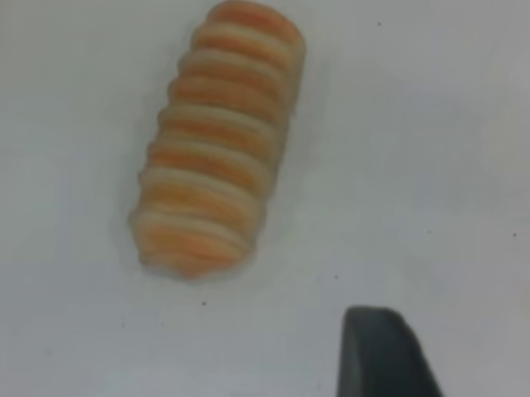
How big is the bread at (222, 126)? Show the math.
Actual size ≈ 14.3 cm
Endpoints: (178, 274), (259, 5)
Size in the image = √((259 - 178)² + (274 - 5)²) = 281 px
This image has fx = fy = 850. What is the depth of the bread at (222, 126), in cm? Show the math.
Depth = focal length × actual size / size in the image = 850 × 14.3 / 281 = 43.3 cm
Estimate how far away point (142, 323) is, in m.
0.405
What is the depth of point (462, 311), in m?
0.405
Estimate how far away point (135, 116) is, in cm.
44.7
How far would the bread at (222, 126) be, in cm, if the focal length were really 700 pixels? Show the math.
Depth = focal length × actual size / size in the image = 700 × 14.3 / 281 = 35.6 cm
